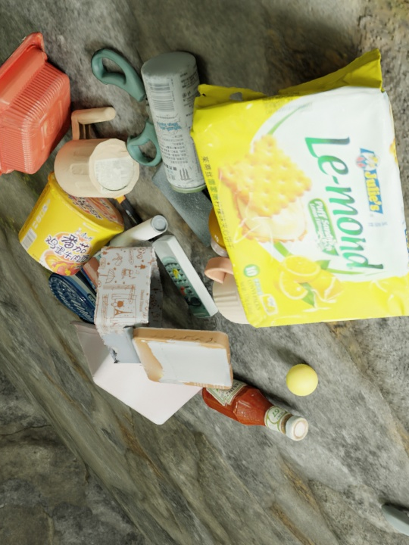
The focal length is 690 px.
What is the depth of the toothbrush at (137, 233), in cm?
106.8
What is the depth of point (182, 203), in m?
0.87
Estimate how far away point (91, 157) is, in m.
0.92
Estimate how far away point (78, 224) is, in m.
1.00
